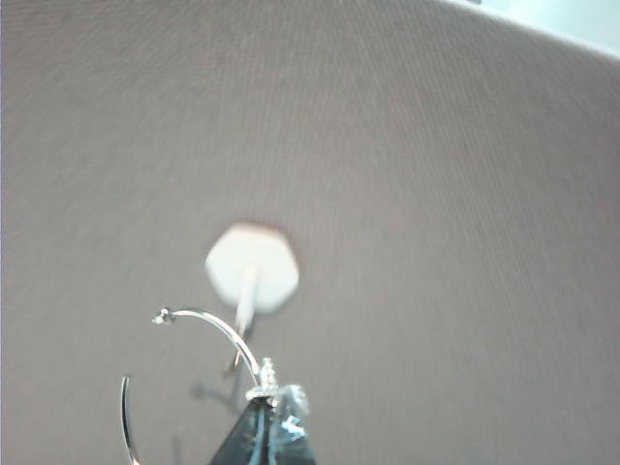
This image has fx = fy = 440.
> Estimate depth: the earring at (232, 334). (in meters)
Approximately 0.169 meters.
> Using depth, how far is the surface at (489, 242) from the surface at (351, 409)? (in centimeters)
Close to 9.1 centimeters.
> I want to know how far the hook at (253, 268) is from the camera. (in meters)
The depth is 0.154 meters.
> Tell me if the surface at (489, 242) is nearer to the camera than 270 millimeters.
yes
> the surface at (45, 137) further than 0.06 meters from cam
yes
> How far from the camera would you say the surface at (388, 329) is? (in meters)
0.161 meters, roughly.
